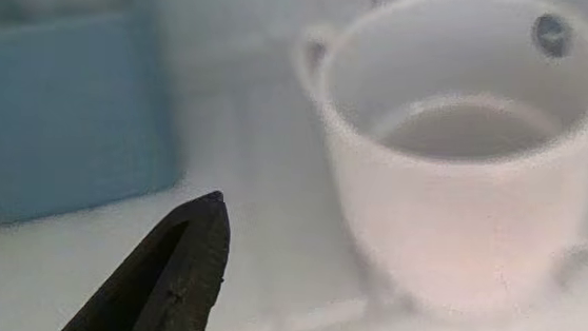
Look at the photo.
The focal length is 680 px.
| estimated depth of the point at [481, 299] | 8.4 inches |
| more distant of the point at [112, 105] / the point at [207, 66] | the point at [207, 66] |
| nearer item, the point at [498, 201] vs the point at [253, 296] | the point at [498, 201] |
